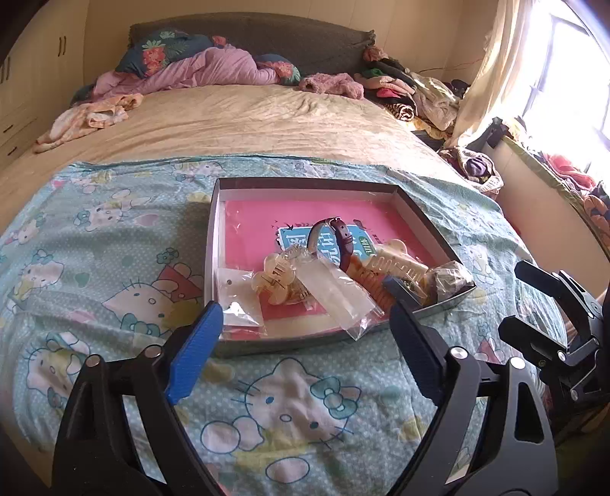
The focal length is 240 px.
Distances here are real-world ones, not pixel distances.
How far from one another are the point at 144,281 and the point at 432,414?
0.33m

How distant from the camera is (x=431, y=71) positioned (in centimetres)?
161.6

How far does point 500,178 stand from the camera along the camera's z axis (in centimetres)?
114.5

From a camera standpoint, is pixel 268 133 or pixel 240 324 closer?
pixel 240 324

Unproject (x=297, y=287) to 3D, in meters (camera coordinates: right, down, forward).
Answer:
(-0.006, 0.038, 0.203)

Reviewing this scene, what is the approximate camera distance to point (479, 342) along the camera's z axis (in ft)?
0.73

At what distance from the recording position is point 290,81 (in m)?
1.22

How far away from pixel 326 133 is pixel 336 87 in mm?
904

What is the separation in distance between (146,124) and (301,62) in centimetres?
150.4

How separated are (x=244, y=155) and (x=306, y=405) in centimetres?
41.8

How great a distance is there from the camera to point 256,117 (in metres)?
0.64

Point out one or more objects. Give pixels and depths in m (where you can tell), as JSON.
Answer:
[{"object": "grey tray", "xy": [212, 244], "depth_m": 0.224}, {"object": "dark red watch", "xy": [343, 237], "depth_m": 0.209}, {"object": "cream comb clip", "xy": [397, 263], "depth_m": 0.238}, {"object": "clear bag", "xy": [339, 294]}, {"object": "blanket", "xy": [114, 267], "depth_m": 0.204}, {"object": "flower clip", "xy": [275, 275], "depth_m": 0.201}]

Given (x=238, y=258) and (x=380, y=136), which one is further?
(x=380, y=136)

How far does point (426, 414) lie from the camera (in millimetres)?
161

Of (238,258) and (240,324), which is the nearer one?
(240,324)

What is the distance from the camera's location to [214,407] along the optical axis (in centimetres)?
14.3

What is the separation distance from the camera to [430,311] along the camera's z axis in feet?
0.73

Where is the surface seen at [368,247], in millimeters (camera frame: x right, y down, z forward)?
(82, 6, 296)
